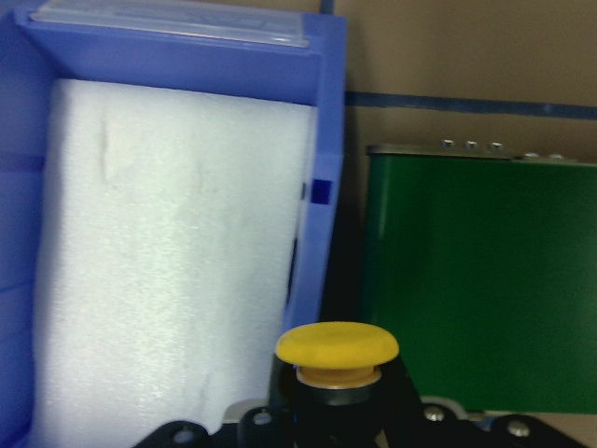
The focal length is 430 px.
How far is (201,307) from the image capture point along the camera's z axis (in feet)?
0.95

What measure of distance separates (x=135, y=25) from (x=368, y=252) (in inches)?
7.35

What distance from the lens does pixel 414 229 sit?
0.25m

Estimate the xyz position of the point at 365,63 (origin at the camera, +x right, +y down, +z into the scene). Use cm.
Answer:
(4.6, -11.6, 31.0)

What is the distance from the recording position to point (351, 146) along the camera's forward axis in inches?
12.36

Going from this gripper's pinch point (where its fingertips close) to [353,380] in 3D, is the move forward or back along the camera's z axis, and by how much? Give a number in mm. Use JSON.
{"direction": "back", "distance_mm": 25}

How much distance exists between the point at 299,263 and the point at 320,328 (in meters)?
0.04

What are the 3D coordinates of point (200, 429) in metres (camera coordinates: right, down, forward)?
(-0.025, 0.051, 0.109)

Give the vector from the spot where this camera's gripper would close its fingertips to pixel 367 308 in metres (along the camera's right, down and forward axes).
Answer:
(0.027, -0.009, 0.095)

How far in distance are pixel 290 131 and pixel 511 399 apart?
213 millimetres

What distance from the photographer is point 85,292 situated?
0.942 ft

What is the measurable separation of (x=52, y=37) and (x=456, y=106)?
26.6cm

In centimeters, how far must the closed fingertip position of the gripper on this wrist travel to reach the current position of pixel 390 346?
2.9

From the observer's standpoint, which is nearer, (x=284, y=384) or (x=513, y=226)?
(x=284, y=384)

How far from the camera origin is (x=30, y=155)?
27.2 cm

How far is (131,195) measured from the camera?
28.4 centimetres

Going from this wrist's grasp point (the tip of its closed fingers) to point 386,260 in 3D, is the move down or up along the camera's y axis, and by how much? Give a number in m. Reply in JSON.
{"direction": "up", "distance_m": 0.037}

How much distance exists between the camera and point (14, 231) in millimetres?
266

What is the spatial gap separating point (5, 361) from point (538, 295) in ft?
1.07

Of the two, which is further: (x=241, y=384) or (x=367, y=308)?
(x=241, y=384)

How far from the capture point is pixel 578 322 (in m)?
0.25

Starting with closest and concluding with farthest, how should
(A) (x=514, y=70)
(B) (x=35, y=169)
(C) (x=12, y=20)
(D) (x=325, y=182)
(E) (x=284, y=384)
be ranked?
1. (E) (x=284, y=384)
2. (D) (x=325, y=182)
3. (C) (x=12, y=20)
4. (B) (x=35, y=169)
5. (A) (x=514, y=70)

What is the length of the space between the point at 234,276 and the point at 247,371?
0.07m

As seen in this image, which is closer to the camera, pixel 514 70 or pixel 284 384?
pixel 284 384

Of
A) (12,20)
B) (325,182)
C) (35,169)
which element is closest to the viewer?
(325,182)

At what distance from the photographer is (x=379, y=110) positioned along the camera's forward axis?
0.31 metres

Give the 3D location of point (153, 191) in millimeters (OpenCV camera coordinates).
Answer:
(-97, -22, 284)
